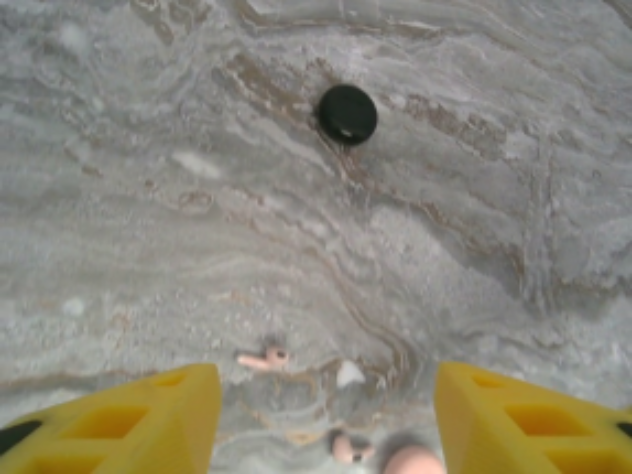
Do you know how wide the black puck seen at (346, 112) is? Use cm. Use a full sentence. Width-wise, the black puck seen at (346, 112) comes in at 4.8 centimeters.
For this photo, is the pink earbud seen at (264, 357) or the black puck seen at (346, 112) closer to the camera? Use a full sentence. Of the black puck seen at (346, 112) and the pink earbud seen at (264, 357), the one nearer the lens is the pink earbud.
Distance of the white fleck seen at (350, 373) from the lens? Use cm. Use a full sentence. The white fleck seen at (350, 373) is at a depth of 27.6 centimeters.
